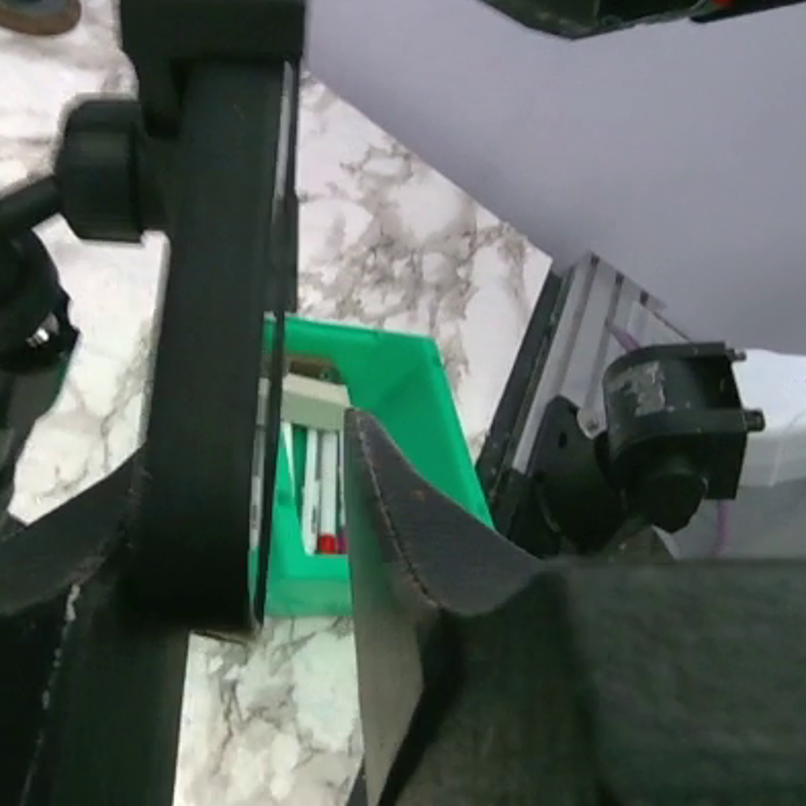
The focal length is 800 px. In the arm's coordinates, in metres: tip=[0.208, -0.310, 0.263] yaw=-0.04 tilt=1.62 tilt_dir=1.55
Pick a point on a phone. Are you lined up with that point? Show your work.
Phone: at (213, 359)
Going straight down, the gripper lands at: (15, 764)
Gap right in the picture ≈ -0.028 m (measured parallel to the ground, though from here the point appears right of the landing spot)
Gap up in the picture ≈ -0.030 m (measured parallel to the ground, though from here the point appears above the landing spot)
Picture right, in the arm's axes = (cos(yaw), sin(yaw)) = (cos(-0.04), sin(-0.04)) = (0.999, -0.040)
Picture up, in the arm's axes = (-sin(yaw), cos(yaw)) = (0.040, 0.999)
Move = gap right * picture right + gap up * picture up = -0.028 * (0.999, -0.040) + (-0.030) * (0.040, 0.999) = (-0.029, -0.029) m
Target = tip + move = (0.208, -0.310) + (-0.029, -0.029) = (0.179, -0.339) m
Length of the move = sqrt((-0.029)^2 + (-0.029)^2) = 0.041 m
Lined up (within 0.02 m)? 0.041 >= 0.02, so no
